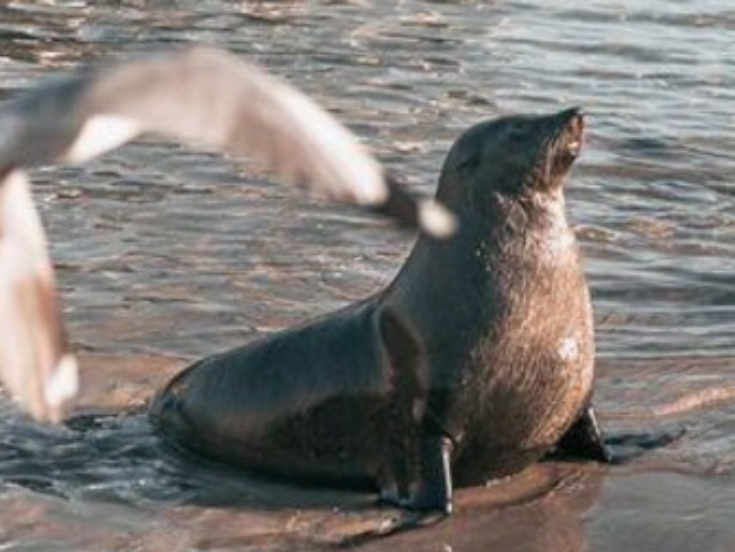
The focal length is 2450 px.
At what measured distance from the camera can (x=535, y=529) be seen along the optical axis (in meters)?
4.85

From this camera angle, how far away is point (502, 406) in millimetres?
5147

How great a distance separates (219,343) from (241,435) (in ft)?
3.75

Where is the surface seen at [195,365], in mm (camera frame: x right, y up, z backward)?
(-393, -204, -5628)

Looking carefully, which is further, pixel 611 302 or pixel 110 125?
pixel 611 302

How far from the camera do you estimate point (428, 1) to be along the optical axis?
1253 cm

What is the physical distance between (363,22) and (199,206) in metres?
4.07

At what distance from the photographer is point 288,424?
17.5 ft

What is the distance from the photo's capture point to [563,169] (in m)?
5.27

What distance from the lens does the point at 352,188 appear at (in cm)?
298

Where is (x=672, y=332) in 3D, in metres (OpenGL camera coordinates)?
(0.83, -0.15, -6.63)

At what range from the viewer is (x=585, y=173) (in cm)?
869

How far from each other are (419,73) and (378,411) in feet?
17.9

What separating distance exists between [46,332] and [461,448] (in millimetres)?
1934

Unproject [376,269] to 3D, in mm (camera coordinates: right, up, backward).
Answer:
(26, 19, -7267)

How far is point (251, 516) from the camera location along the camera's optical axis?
504 centimetres

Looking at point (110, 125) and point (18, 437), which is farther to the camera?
point (18, 437)

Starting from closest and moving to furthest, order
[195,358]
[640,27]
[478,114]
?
1. [195,358]
2. [478,114]
3. [640,27]

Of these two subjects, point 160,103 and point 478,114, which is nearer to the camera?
point 160,103

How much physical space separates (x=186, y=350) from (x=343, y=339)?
114 centimetres

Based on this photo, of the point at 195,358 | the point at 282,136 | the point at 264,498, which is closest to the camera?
the point at 282,136

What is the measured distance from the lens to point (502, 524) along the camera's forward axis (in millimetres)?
4911

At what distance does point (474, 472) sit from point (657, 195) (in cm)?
328
